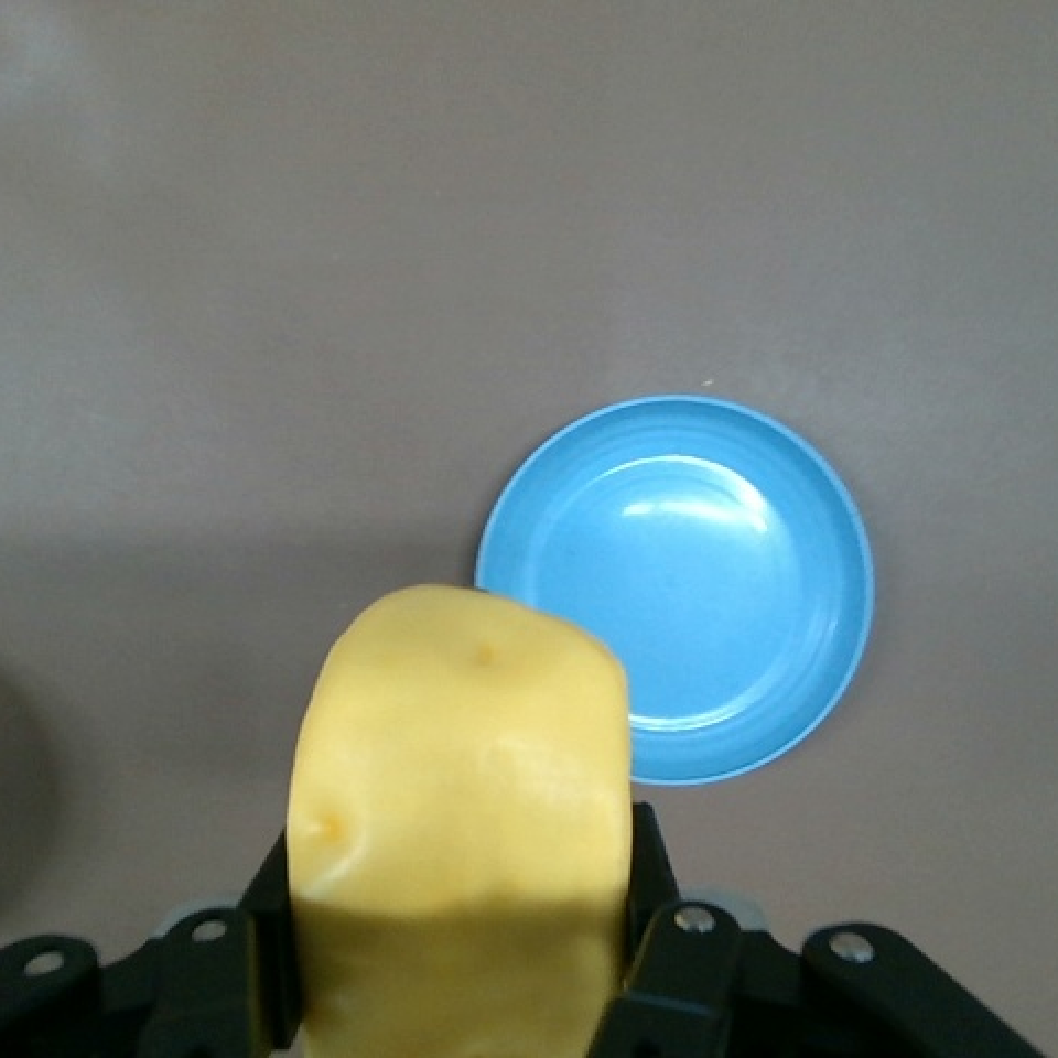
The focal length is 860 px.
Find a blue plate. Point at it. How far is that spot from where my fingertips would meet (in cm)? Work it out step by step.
Where the fingertips would meet: pixel (473, 843), depth ≈ 16.4 cm
Blue plate: pixel (684, 527), depth ≈ 44.2 cm
Ahead = object depth − fingertip depth = 44.2 − 16.4 = 27.8 cm
Right of the fingertips ≈ 9.1 cm
Down from the fingertips ≈ -6.2 cm
Straight-line distance = √(ahead² + right² + down²) = √(27.8² + 9.1² + (-6.2)²) = 29.9 cm
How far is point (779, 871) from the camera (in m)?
0.45
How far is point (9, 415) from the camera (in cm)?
47.4
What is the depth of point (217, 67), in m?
0.46
